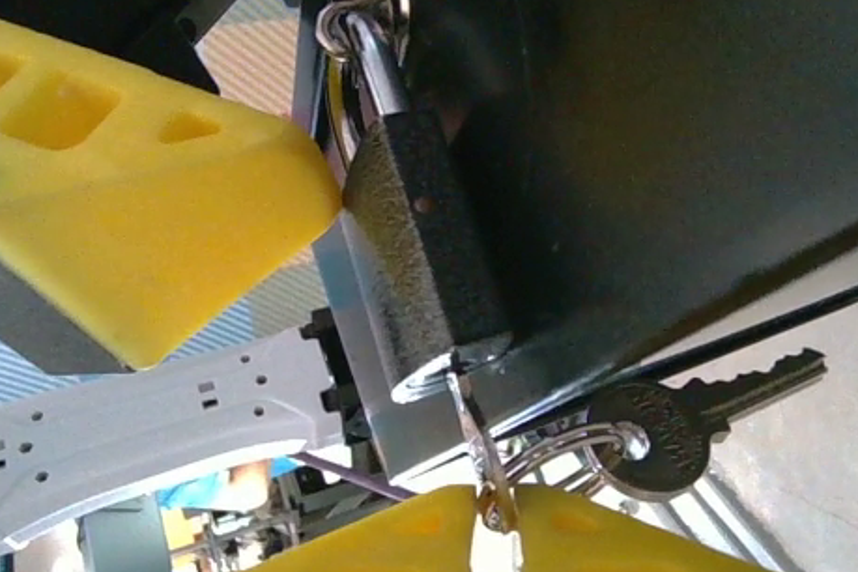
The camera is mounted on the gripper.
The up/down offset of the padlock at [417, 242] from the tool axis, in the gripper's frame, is 3.6cm up.
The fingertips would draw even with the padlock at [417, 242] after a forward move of 0.6cm.
